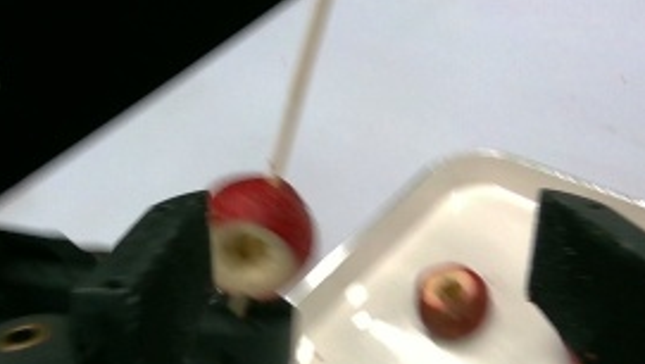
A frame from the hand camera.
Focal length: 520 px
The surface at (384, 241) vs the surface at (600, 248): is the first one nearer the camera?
no
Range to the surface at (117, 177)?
The surface at (117, 177) sits 41.9 centimeters from the camera.
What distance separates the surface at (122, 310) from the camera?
Seen from the camera, the surface at (122, 310) lies at a depth of 6.3 centimeters.
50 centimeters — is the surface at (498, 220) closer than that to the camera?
yes
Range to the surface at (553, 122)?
Along the camera's viewing axis, the surface at (553, 122) is 27.8 centimeters out.
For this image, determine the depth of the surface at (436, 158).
Along the camera's viewing axis, the surface at (436, 158) is 29.4 centimeters out.
